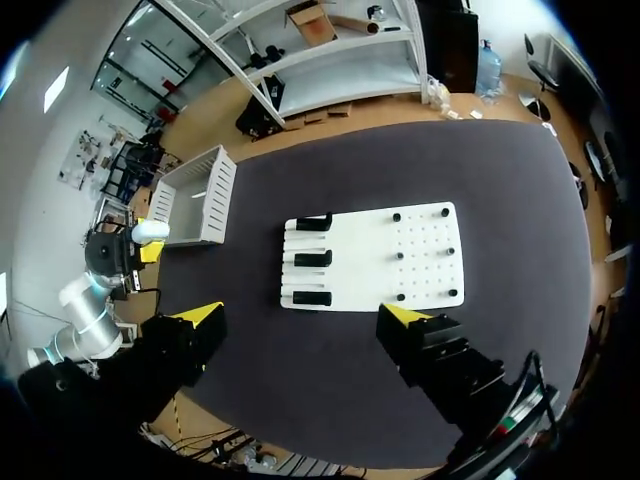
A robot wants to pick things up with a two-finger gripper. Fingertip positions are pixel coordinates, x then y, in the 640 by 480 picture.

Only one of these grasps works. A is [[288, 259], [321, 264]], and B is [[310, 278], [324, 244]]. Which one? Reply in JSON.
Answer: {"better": "B", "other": "finger_hits_object"}

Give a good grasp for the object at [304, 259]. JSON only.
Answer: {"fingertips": [[317, 248], [317, 274]]}

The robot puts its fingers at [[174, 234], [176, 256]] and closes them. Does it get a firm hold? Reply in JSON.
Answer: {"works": false, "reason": "off_balance"}

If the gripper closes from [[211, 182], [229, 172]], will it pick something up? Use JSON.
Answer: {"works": true}

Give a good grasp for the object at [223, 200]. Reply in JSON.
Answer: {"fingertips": [[185, 254], [189, 234]]}

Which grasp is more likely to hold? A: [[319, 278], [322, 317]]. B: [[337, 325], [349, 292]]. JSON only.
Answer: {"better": "A", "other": "slips"}

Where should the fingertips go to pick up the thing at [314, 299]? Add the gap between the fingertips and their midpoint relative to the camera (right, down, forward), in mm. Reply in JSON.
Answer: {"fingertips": [[315, 310], [317, 285]], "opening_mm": 41, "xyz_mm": [14, 102, 322]}

